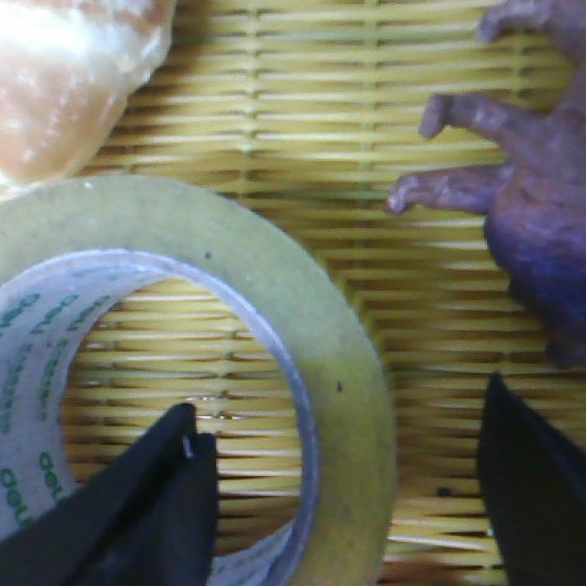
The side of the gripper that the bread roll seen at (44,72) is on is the left.
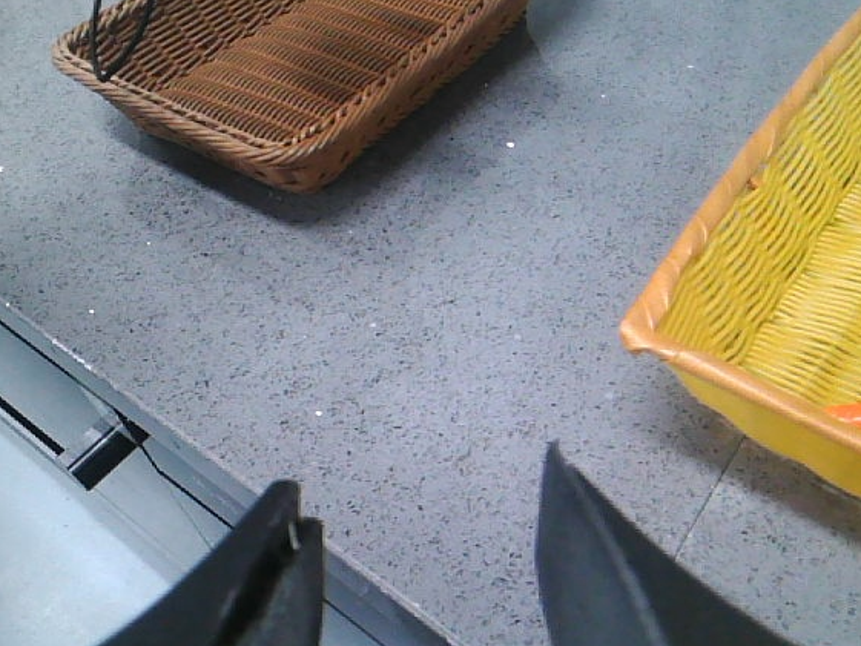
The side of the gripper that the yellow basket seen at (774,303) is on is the right.
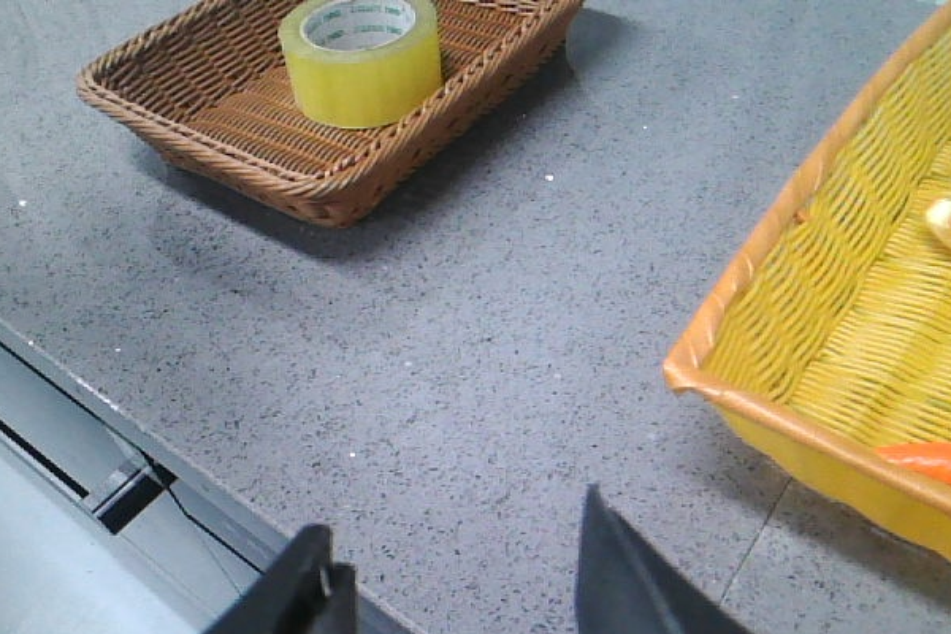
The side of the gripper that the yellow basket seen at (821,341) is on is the right.
